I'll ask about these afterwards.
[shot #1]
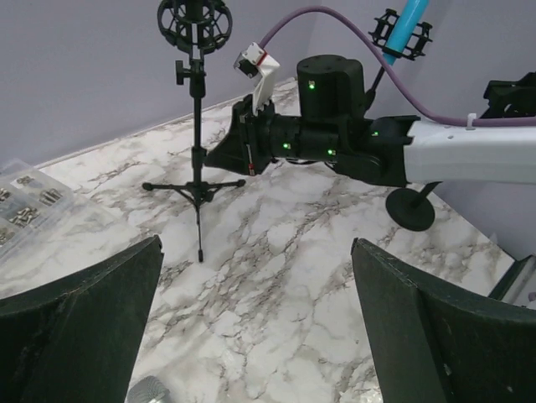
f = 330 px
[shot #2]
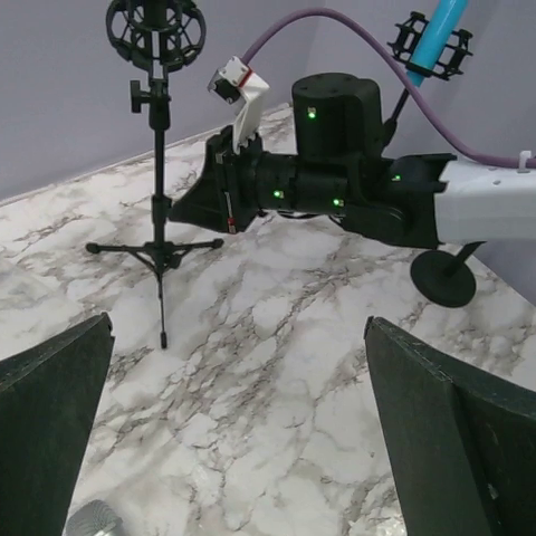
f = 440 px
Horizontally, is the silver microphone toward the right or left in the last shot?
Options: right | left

left

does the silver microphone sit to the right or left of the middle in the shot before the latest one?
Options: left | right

left

